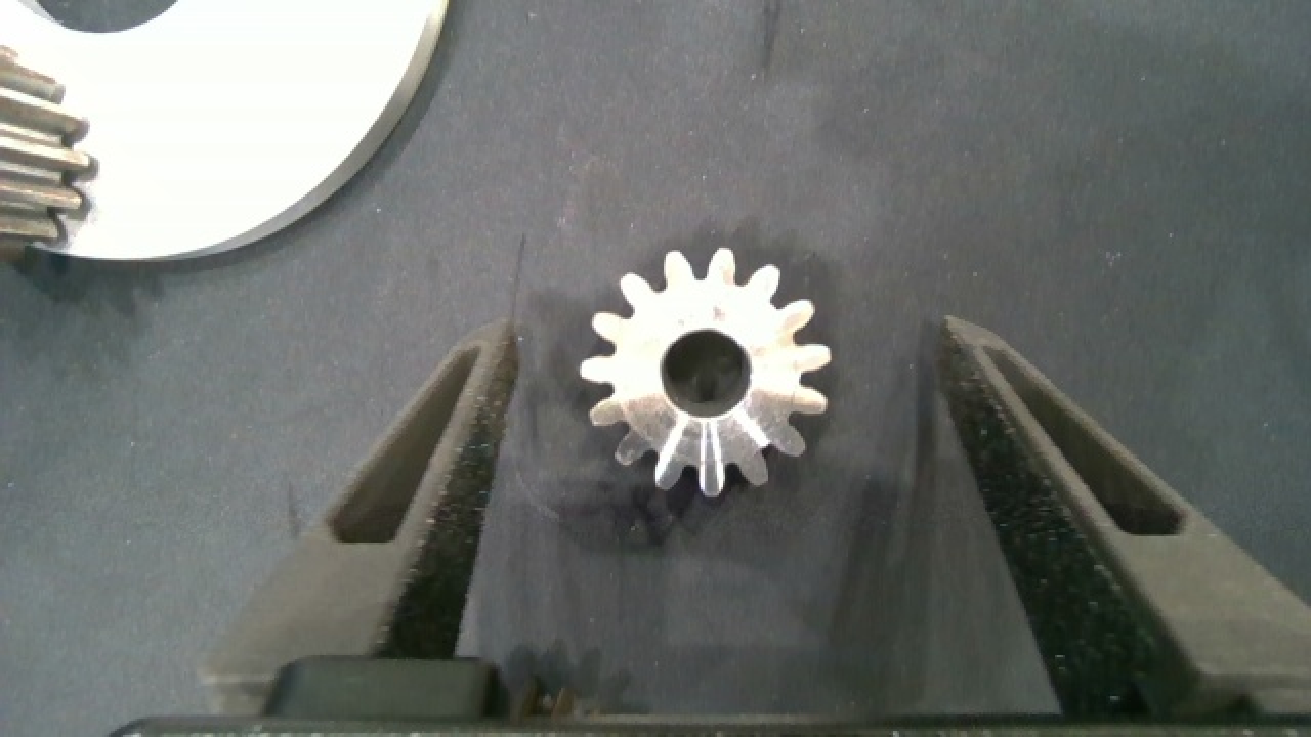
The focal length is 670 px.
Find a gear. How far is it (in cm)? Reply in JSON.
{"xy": [707, 365], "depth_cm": 13.3}
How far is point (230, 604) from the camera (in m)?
0.148
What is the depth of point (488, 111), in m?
0.135
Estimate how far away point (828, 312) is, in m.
0.134
